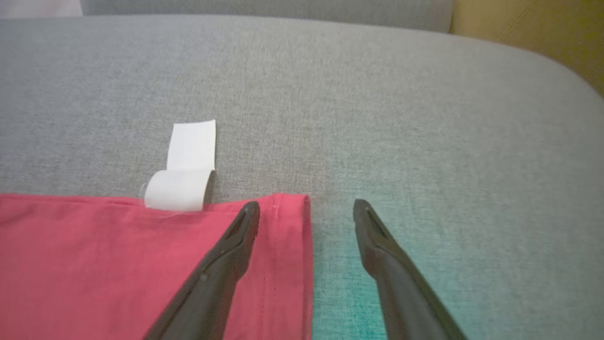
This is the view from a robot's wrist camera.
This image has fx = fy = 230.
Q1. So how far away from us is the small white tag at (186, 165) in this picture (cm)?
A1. 12.6 centimeters

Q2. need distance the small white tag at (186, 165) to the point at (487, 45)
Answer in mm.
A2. 286 millimeters

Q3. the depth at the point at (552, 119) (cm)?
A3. 17.1 centimeters

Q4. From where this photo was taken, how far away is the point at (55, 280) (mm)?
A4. 97 millimeters

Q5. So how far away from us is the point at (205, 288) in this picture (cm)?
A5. 6.5 centimeters

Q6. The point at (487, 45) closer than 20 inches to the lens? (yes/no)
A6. yes

